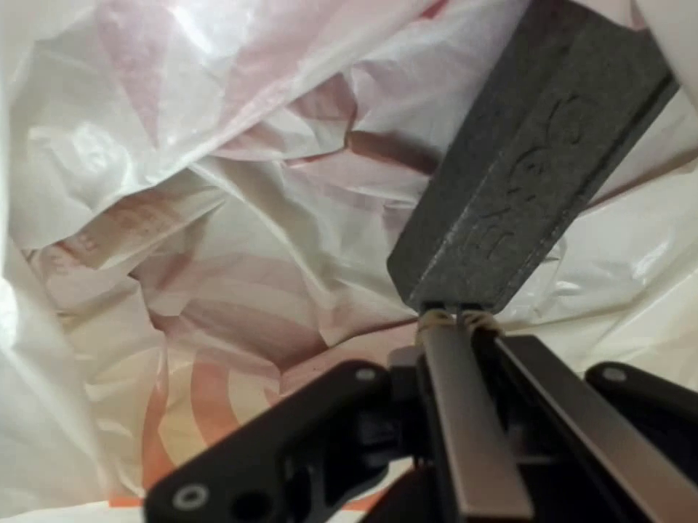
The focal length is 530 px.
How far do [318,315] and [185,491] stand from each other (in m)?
0.216

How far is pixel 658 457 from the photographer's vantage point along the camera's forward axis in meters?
0.086

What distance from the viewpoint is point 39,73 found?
16.2cm

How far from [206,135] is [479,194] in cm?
9.5

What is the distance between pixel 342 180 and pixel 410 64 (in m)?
0.053

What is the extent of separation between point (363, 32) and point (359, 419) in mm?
118

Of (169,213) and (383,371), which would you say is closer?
(383,371)

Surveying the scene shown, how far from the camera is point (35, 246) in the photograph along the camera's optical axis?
197mm

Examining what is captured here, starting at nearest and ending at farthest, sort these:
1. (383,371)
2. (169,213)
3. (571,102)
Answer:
(383,371), (571,102), (169,213)

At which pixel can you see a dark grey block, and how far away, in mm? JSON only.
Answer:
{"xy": [527, 166], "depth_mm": 176}

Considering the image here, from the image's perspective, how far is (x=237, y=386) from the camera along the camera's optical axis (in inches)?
12.65

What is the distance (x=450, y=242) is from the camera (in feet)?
0.636

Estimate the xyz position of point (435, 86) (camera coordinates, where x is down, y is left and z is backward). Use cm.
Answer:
(-6.4, -3.2, -19.5)

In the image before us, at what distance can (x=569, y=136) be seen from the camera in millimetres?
170

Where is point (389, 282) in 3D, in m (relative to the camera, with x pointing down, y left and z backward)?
(0.011, -0.021, -0.281)

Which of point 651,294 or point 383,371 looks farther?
point 651,294

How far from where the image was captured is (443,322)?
0.500 ft

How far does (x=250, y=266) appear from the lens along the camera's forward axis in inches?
10.90
